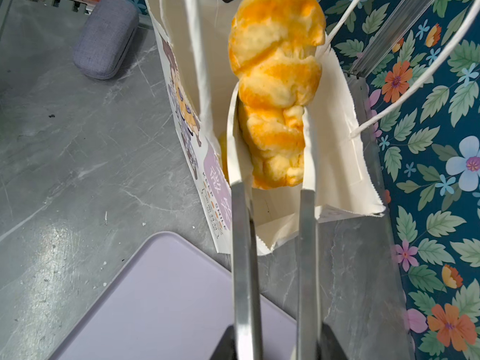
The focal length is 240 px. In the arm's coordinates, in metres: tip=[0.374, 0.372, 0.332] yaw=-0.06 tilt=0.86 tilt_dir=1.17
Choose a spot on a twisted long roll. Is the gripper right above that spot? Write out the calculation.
Twisted long roll: at (273, 105)
Spot straight below the gripper: (273, 336)
Error right in the picture ≈ -0.004 m
Error up in the picture ≈ 0.094 m
Picture right, in the arm's axes = (cos(yaw), sin(yaw)) = (cos(-0.06), sin(-0.06)) = (0.998, -0.060)
Picture up, in the arm's axes = (-sin(yaw), cos(yaw)) = (0.060, 0.998)
Move = error right · picture right + error up · picture up = -0.004 · (0.998, -0.060) + 0.094 · (0.060, 0.998) = (0.002, 0.094) m
New position = tip + move = (0.374, 0.372) + (0.002, 0.094) = (0.376, 0.466) m
Length of the move = √(0.002² + 0.094²) = 0.094 m
Lined up (within 0.02 m)? 0.094 ≥ 0.02, so no
